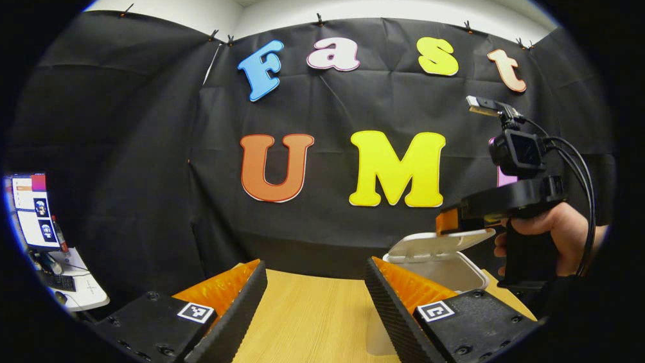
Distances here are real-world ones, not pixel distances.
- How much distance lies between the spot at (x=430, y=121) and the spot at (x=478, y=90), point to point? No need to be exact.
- roughly 32 cm
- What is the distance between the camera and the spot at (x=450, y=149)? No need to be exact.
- roughly 62 cm
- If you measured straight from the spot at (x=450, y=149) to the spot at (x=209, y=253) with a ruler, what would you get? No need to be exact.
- roughly 106 cm
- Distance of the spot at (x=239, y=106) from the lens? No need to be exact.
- roughly 77 cm
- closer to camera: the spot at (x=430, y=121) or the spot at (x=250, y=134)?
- the spot at (x=430, y=121)
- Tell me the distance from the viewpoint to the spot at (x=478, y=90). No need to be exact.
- roughly 58 cm
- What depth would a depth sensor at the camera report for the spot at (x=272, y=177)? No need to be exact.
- roughly 72 cm
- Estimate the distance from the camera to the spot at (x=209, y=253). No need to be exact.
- roughly 74 cm
